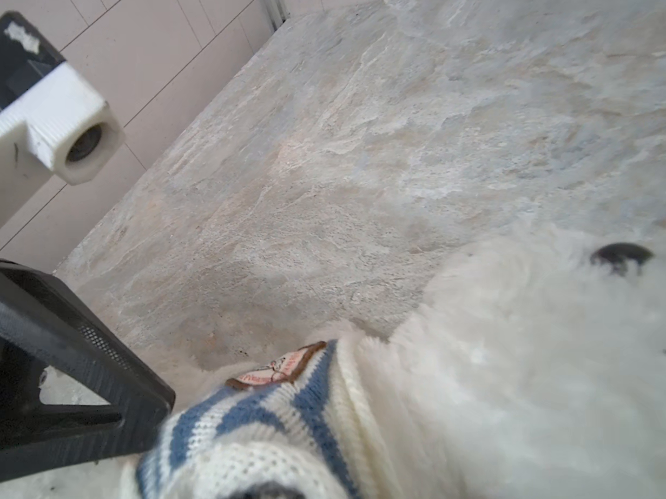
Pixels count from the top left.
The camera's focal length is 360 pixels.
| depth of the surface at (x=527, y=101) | 35.6 cm. |
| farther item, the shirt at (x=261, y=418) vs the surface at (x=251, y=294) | The surface at (x=251, y=294). |
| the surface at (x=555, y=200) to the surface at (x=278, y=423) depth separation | 19.3 cm. |
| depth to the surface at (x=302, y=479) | 7.6 cm. |
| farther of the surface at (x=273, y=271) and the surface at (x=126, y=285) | The surface at (x=126, y=285). |
